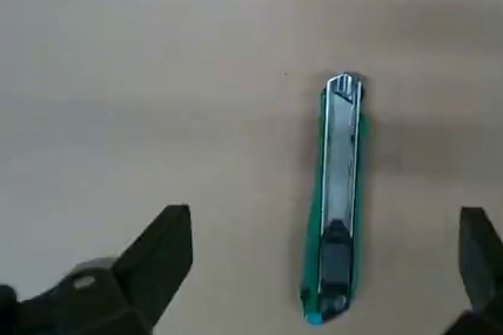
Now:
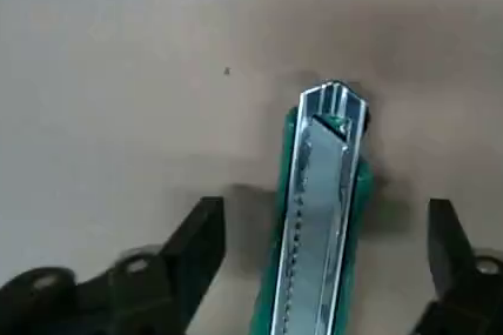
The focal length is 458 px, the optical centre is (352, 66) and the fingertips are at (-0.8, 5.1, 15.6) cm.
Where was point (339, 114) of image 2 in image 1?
[347, 90]
